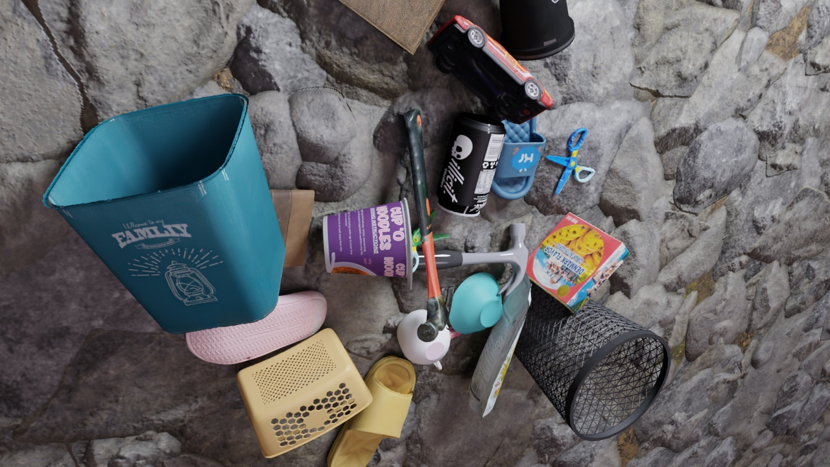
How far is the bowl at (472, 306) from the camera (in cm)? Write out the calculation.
Endpoints: (475, 273), (475, 332)
True size ≈ 10.6 cm
Size in the image = 332 - 273 = 59 px
Focal length ≈ 600 px
Distance from the camera = focal length * true size / size in the image = 600 * 10.6 / 59 = 107.8 cm
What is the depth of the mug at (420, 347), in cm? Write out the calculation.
Endpoints: (424, 309), (424, 365)
True size ≈ 9.8 cm
Size in the image = 365 - 309 = 56 px
Distance from the camera = focal length * true size / size in the image = 600 * 9.8 / 56 = 105.0 cm
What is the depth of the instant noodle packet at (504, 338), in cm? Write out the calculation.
Endpoints: (526, 276), (476, 412)
True size ≈ 26.4 cm
Size in the image = sqrt((526 - 476)^2 + (412 - 276)^2) = 145 px
Distance from the camera = focal length * true size / size in the image = 600 * 26.4 / 145 = 109.2 cm
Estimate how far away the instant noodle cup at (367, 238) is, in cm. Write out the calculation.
Endpoints: (407, 202), (407, 283)
True size ≈ 11.8 cm
Size in the image = 283 - 202 = 81 px
Distance from the camera = focal length * true size / size in the image = 600 * 11.8 / 81 = 87.4 cm
